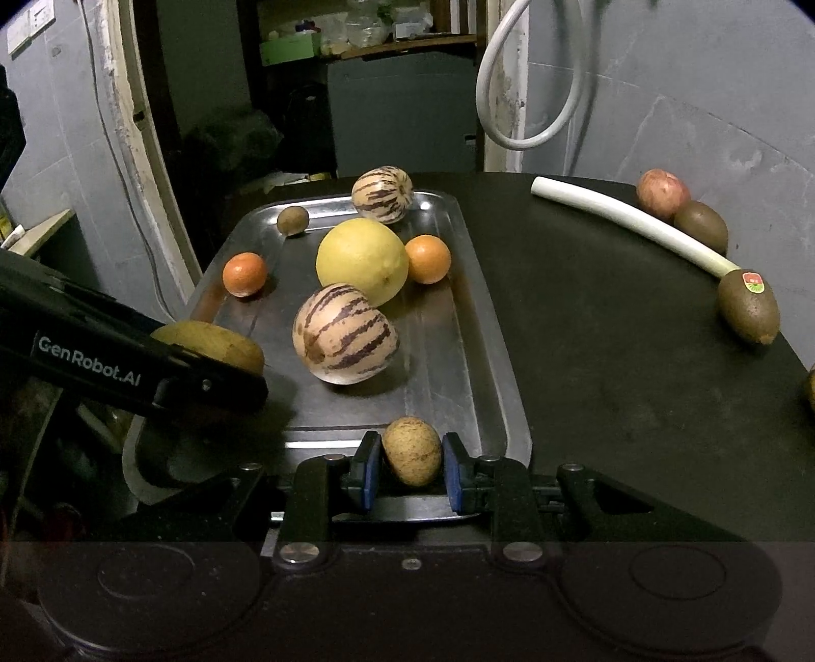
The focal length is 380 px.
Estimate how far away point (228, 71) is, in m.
1.280
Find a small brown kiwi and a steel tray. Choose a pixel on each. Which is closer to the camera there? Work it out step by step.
Small brown kiwi: at (411, 451), depth ≈ 13.7 cm
Steel tray: at (459, 326), depth ≈ 23.5 cm
Comparison: 13.7 < 23.5
Answer: small brown kiwi
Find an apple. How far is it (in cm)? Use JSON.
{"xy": [662, 193], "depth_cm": 32.6}
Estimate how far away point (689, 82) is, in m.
0.270
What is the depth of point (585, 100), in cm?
51.1
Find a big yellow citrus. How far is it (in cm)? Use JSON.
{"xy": [363, 260], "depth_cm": 21.2}
